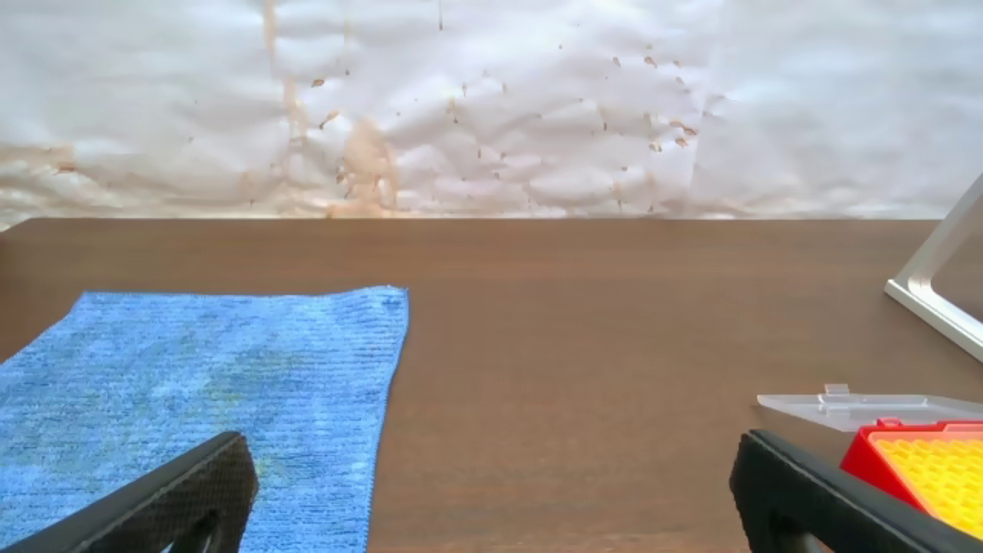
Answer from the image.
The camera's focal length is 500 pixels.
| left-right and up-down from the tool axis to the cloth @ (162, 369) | left by 25 centimeters and down by 15 centimeters |
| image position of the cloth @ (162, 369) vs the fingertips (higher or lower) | higher |
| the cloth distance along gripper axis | 21 centimeters |
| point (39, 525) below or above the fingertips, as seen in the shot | below |
